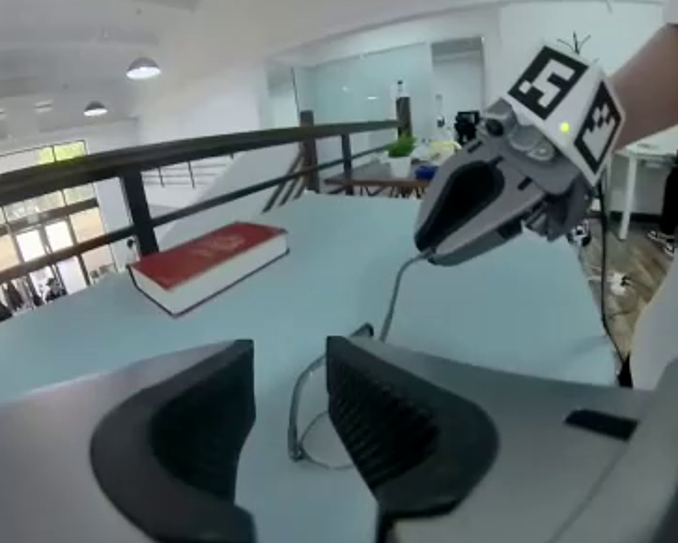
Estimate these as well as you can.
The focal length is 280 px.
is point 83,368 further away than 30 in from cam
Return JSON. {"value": false}
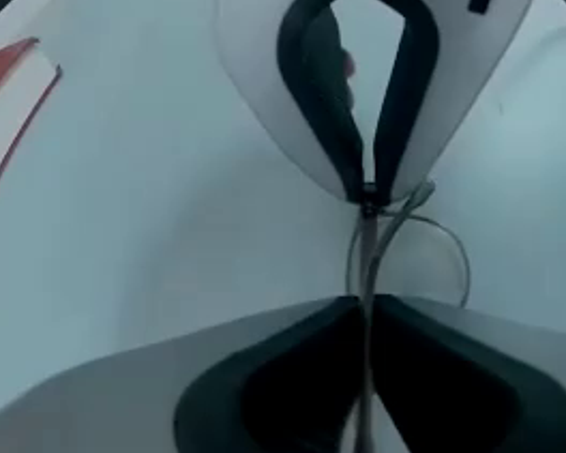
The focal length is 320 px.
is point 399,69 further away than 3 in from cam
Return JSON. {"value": true}
